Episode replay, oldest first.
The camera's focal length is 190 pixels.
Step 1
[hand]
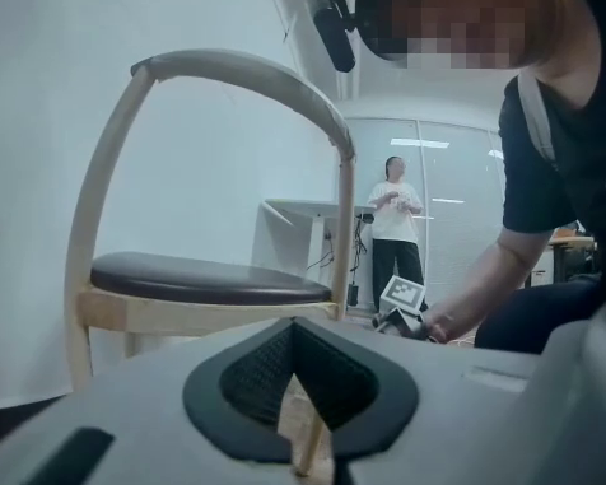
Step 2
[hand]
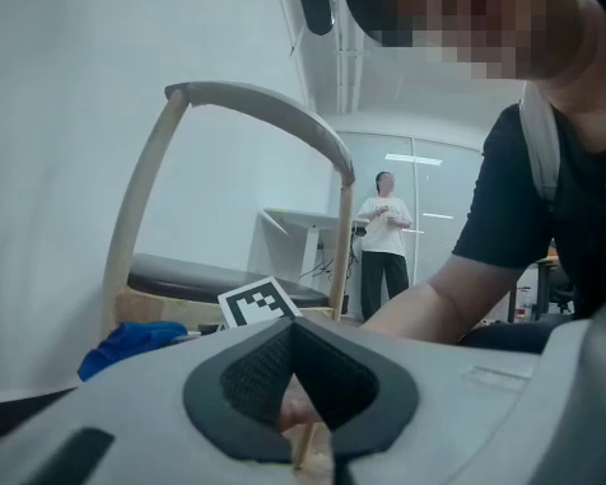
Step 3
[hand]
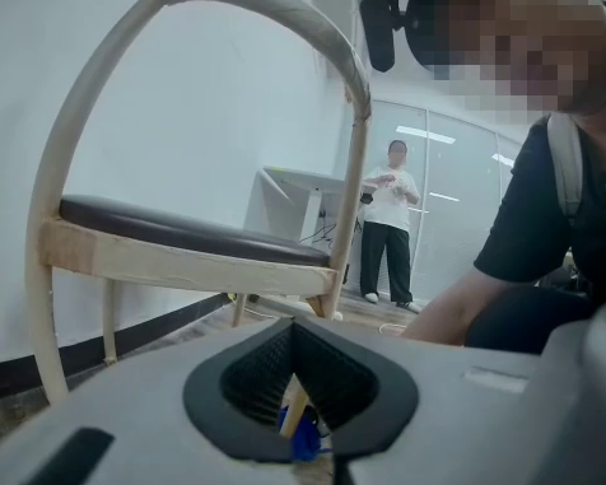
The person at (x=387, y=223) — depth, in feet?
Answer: 5.6 feet
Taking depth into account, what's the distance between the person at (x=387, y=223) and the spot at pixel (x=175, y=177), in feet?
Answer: 5.5 feet
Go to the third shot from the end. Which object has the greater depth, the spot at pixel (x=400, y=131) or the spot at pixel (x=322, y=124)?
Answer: the spot at pixel (x=400, y=131)
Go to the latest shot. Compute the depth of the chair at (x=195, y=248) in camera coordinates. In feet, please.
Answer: 0.5 feet
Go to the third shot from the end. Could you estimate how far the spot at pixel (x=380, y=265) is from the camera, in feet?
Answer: 5.6 feet
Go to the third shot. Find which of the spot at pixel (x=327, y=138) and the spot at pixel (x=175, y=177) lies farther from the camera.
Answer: the spot at pixel (x=327, y=138)
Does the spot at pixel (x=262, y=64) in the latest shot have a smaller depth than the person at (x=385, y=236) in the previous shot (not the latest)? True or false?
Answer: true
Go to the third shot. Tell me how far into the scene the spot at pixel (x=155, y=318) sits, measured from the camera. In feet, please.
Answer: 1.6 feet
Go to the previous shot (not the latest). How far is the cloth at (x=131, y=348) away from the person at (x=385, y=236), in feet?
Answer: 6.3 feet
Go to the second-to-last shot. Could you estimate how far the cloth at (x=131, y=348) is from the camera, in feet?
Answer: 0.4 feet
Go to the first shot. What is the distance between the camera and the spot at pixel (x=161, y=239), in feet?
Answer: 1.5 feet
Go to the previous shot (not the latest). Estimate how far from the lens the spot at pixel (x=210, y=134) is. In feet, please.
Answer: 1.9 feet
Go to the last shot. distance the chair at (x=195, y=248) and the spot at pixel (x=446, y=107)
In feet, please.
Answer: 10.0 feet
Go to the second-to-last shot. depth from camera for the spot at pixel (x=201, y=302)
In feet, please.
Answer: 0.7 feet
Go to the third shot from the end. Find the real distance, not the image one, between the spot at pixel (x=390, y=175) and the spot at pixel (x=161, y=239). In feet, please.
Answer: 7.1 feet
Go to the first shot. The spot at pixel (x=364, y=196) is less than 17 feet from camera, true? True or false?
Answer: true
